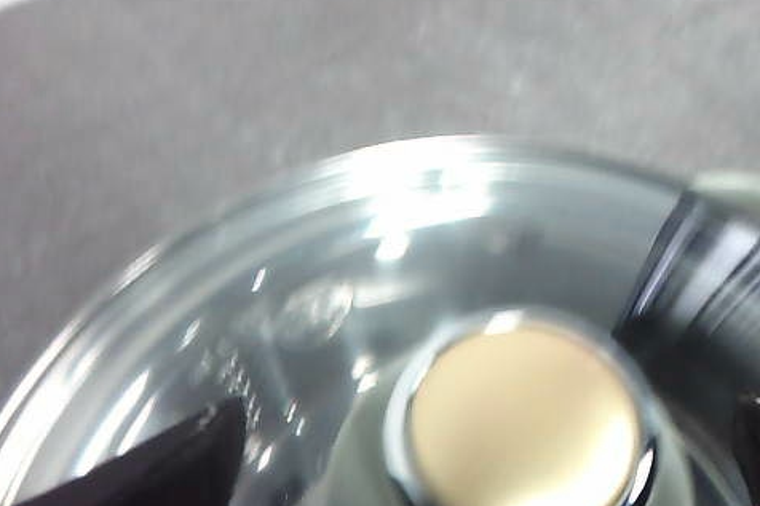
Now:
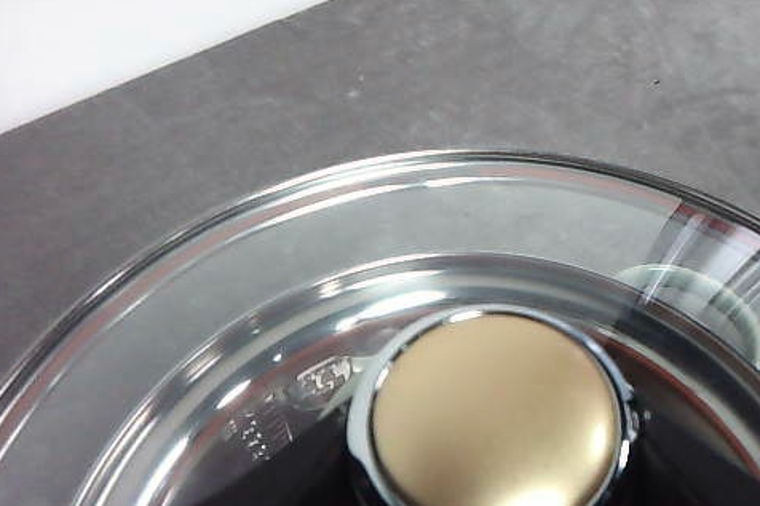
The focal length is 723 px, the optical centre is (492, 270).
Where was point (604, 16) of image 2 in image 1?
out of view
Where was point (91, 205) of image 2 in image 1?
[58, 106]
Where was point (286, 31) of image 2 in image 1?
out of view
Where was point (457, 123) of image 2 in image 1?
[473, 23]
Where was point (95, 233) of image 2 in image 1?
[62, 138]
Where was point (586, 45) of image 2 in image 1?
out of view
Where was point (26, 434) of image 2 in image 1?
out of view
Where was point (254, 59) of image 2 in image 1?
out of view
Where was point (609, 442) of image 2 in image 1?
moved
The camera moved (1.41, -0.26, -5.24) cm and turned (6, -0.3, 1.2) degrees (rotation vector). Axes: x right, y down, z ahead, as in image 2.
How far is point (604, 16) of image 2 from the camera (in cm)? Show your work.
In image 1: out of view, so can't triangulate
Estimated depth ≈ 70.2 cm
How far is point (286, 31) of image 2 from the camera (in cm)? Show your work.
In image 1: out of view, so can't triangulate
Estimated depth ≈ 66.6 cm
